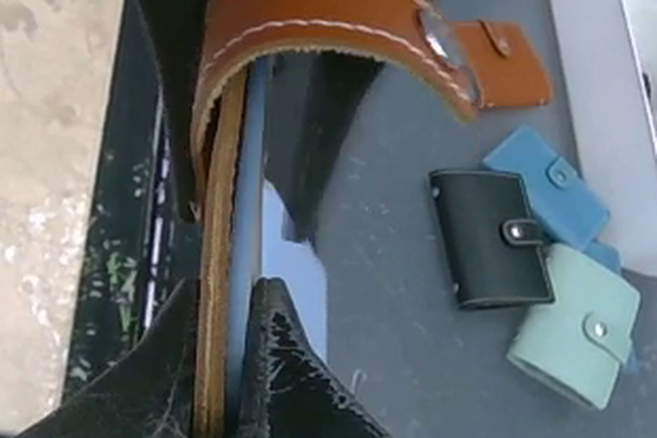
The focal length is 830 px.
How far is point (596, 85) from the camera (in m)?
0.743
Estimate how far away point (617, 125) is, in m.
0.709
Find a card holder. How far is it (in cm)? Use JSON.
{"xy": [491, 231], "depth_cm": 60.2}
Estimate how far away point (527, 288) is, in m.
0.593
